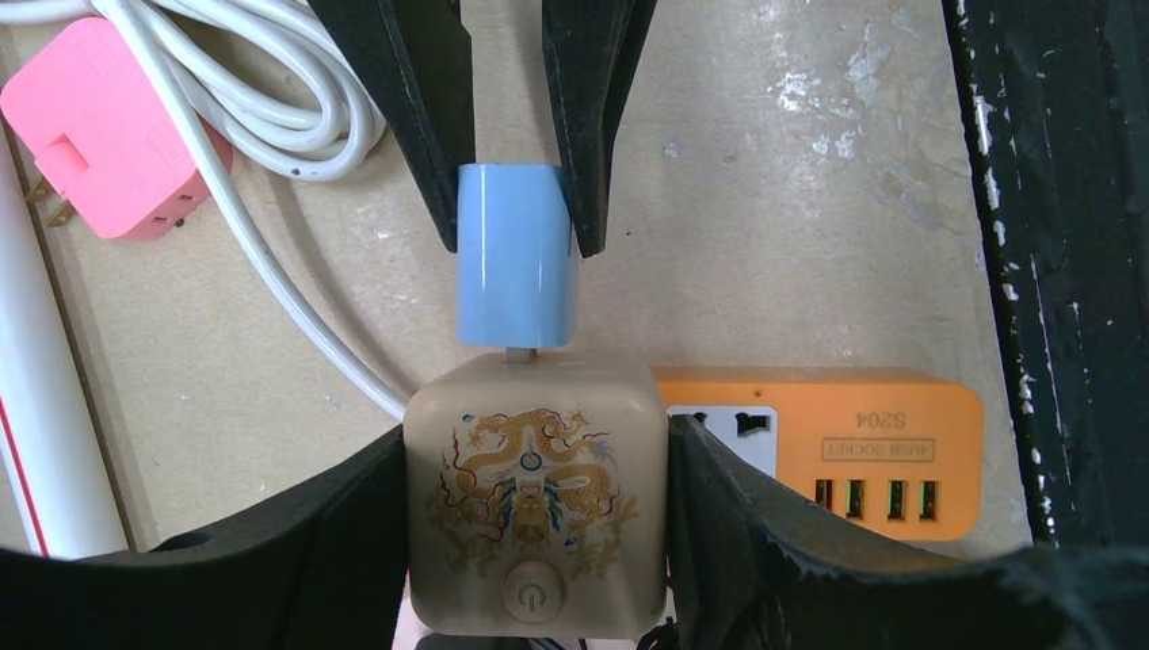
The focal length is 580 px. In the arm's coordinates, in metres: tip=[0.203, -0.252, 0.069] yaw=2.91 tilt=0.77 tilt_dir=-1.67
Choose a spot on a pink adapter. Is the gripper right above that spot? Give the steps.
Pink adapter: pixel (81, 107)
Going straight down, the gripper lands at: (552, 425)
Error right in the image ≈ -0.170 m
Error up in the image ≈ 0.094 m
Image right, in the arm's axes = (cos(yaw), sin(yaw)) = (cos(2.91), sin(2.91)) = (-0.973, 0.230)
Image up, in the arm's axes = (-sin(yaw), cos(yaw)) = (-0.230, -0.973)
Move = error right × image right + error up × image up = -0.170 × (-0.973, 0.230) + 0.094 × (-0.230, -0.973) = (0.144, -0.131) m
Target = tip + move = (0.203, -0.252) + (0.144, -0.131) = (0.347, -0.383) m
Distance to move = √(0.144² + (-0.131)²) = 0.195 m
Lined up (within 0.02 m)? 0.195 ≥ 0.02, so no
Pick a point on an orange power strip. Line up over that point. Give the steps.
Orange power strip: pixel (863, 434)
Going straight down, the gripper lands at: (552, 425)
Error right in the image ≈ 0.088 m
Error up in the image ≈ -0.008 m
Image right, in the arm's axes = (cos(yaw), sin(yaw)) = (cos(2.91), sin(2.91)) = (-0.973, 0.230)
Image up, in the arm's axes = (-sin(yaw), cos(yaw)) = (-0.230, -0.973)
Move = error right × image right + error up × image up = 0.088 × (-0.973, 0.230) + (-0.008) × (-0.230, -0.973) = (-0.084, 0.028) m
Target = tip + move = (0.203, -0.252) + (-0.084, 0.028) = (0.119, -0.224) m
Distance to move = √((-0.084)² + 0.028²) = 0.089 m
Lined up before the move (within 0.02 m)? 0.089 ≥ 0.02, so no
